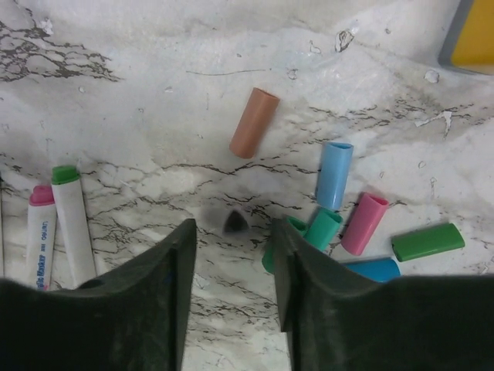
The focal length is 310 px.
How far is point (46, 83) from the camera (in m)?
0.144
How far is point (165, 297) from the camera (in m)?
0.105
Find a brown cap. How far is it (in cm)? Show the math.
Position in the image: (261, 106)
Edges: (240, 156), (267, 93)
Size in pixels = √((267 - 240)² + (156 - 93)²) = 69 px
Actual size ≈ 3.1 cm
Distance = focal length · actual size / size in pixels = 310 · 3.1 / 69 = 13.9 cm
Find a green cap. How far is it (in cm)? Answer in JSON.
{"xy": [62, 174], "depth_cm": 15.1}
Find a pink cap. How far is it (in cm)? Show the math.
Position in the image: (371, 209)
Edges: (349, 252), (377, 196)
Size in pixels = √((377 - 349)² + (252 - 196)²) = 63 px
Actual size ≈ 3.1 cm
Distance = focal length · actual size / size in pixels = 310 · 3.1 / 63 = 15.3 cm
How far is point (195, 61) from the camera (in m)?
0.135
